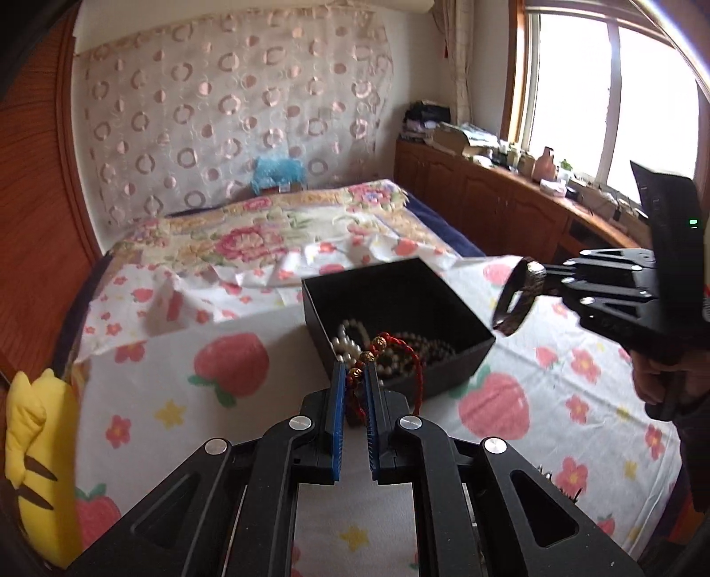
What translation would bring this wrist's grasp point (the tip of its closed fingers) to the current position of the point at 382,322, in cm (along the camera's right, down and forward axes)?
(2.9, -1.3, 15.3)

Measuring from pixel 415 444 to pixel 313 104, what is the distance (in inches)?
81.63

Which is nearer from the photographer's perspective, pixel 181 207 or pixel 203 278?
pixel 203 278

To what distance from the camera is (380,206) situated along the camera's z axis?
48.65 inches

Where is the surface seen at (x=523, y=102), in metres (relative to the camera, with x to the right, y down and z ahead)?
(1.193, -1.406, 1.253)

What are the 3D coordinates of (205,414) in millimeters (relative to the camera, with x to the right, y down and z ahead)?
(-126, 95, 193)

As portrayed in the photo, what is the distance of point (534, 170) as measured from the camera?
123.3cm

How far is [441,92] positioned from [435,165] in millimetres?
777

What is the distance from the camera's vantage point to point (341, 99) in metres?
1.564

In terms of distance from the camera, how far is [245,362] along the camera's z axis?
0.238 metres

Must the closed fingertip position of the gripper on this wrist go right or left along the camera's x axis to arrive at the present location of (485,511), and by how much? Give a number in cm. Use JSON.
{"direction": "right", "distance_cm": 3.4}

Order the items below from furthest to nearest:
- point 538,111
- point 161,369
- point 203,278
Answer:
point 538,111
point 203,278
point 161,369

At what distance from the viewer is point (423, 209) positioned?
4.040 feet

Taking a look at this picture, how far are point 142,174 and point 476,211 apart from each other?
2231 mm

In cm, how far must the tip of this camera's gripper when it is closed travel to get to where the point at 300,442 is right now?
6.2

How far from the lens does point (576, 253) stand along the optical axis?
0.952m

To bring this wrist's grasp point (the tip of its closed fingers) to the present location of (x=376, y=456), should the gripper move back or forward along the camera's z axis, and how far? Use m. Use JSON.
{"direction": "back", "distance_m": 0.062}

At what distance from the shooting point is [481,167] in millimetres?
1335

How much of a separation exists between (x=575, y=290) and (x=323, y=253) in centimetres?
81.1

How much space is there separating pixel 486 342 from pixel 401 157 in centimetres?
217.5

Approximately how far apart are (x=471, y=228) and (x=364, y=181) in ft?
3.173

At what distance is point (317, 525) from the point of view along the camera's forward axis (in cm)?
13.8

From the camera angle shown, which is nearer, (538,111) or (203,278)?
(203,278)

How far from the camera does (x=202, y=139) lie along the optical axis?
1.376 metres

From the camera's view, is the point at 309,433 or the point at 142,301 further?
the point at 142,301

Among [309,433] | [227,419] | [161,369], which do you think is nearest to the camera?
[309,433]

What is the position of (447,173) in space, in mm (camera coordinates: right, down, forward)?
(616, -856, 1605)
